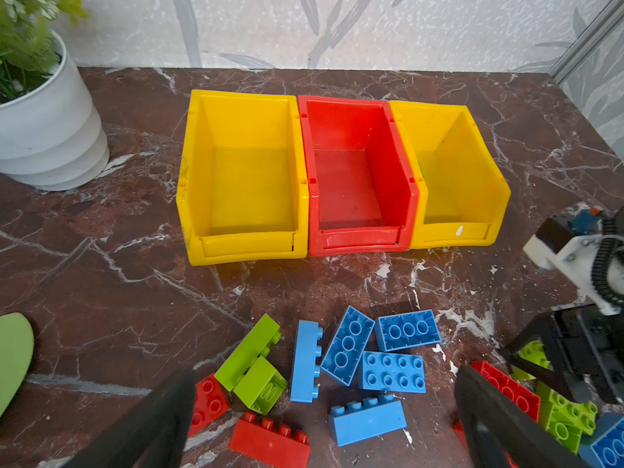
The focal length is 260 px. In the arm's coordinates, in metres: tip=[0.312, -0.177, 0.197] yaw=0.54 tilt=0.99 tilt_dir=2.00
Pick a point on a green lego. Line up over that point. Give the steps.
Green lego: pixel (264, 335)
Going straight down, the gripper lands at: (290, 390)
Offset right in the picture: about -0.026 m
Offset up in the picture: about 0.041 m
Picture right, in the arm's axes = (cos(yaw), sin(yaw)) = (cos(0.54), sin(0.54)) = (0.858, 0.514)
Picture up, in the arm's axes = (-sin(yaw), cos(yaw)) = (-0.514, 0.858)
Move = offset right * picture right + offset up * picture up = -0.026 * (0.858, 0.514) + 0.041 * (-0.514, 0.858) = (-0.043, 0.022) m
Goal = tip + move = (0.312, -0.177) + (-0.043, 0.022) = (0.269, -0.155) m
Distance to move = sqrt((-0.043)^2 + 0.022^2) = 0.048 m
Already lined up (within 0.02 m)? 0.048 >= 0.02, so no
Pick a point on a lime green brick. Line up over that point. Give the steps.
Lime green brick: pixel (553, 420)
Going straight down, the gripper lands at: (290, 390)
Offset right in the picture: about 0.266 m
Offset up in the picture: about -0.025 m
Picture right, in the arm's axes = (cos(yaw), sin(yaw)) = (cos(0.54), sin(0.54)) = (0.858, 0.514)
Picture up, in the arm's axes = (-sin(yaw), cos(yaw)) = (-0.514, 0.858)
Move = offset right * picture right + offset up * picture up = 0.266 * (0.858, 0.514) + (-0.025) * (-0.514, 0.858) = (0.241, 0.115) m
Goal = tip + move = (0.312, -0.177) + (0.241, 0.115) = (0.553, -0.062) m
Distance to move = sqrt(0.241^2 + 0.115^2) = 0.267 m
Already lined up (within 0.02 m)? 0.267 >= 0.02, so no
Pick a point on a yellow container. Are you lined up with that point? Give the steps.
Yellow container: pixel (243, 195)
Going straight down, the gripper lands at: (290, 390)
Offset right in the picture: about -0.070 m
Offset up in the picture: about 0.204 m
Picture right, in the arm's axes = (cos(yaw), sin(yaw)) = (cos(0.54), sin(0.54)) = (0.858, 0.514)
Picture up, in the arm's axes = (-sin(yaw), cos(yaw)) = (-0.514, 0.858)
Move = offset right * picture right + offset up * picture up = -0.070 * (0.858, 0.514) + 0.204 * (-0.514, 0.858) = (-0.165, 0.139) m
Goal = tip + move = (0.312, -0.177) + (-0.165, 0.139) = (0.147, -0.038) m
Distance to move = sqrt((-0.165)^2 + 0.139^2) = 0.216 m
Lined up (within 0.02 m)? 0.216 >= 0.02, so no
